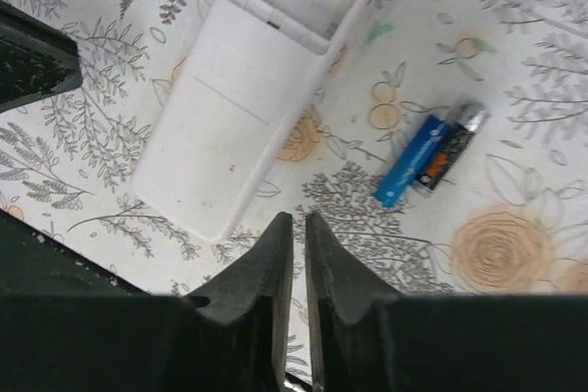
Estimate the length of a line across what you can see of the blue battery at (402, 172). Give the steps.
True span ≈ 4.2 cm
Edge pixels: (381, 203), (441, 120)
Span in the image = √((441 - 381)² + (203 - 120)²) = 102 px
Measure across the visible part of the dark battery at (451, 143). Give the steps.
True span ≈ 4.3 cm
Edge pixels: (418, 191), (480, 103)
Span in the image = √((480 - 418)² + (191 - 103)²) = 108 px
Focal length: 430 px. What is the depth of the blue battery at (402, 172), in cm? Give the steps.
Depth = focal length × true span / span in the image = 430 × 4.2 / 102 = 17.7 cm
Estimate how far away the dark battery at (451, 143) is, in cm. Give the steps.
Depth = focal length × true span / span in the image = 430 × 4.3 / 108 = 17.1 cm
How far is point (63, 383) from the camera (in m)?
0.030
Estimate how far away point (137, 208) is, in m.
0.223
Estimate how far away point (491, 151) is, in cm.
17.8
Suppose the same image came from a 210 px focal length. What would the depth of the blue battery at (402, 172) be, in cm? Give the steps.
Depth = focal length × true span / span in the image = 210 × 4.2 / 102 = 8.6 cm
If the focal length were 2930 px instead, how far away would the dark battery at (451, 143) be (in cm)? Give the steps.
Depth = focal length × true span / span in the image = 2930 × 4.3 / 108 = 116.7 cm
